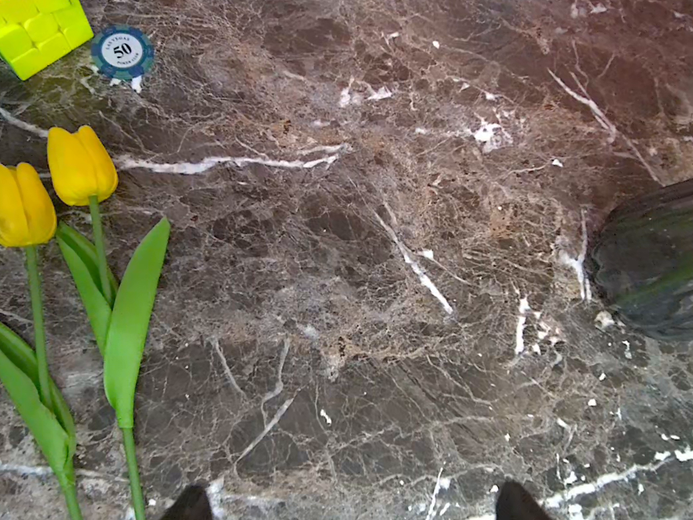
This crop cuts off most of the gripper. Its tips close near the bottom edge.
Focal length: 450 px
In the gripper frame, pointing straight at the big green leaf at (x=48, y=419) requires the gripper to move down.
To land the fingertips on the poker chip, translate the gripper 6.3 in to the left, 2.6 in up and 10.9 in forward.
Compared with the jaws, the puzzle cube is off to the left.
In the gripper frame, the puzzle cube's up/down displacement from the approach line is 3.7 in up.
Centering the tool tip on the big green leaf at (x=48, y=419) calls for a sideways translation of 6.1 in to the left.
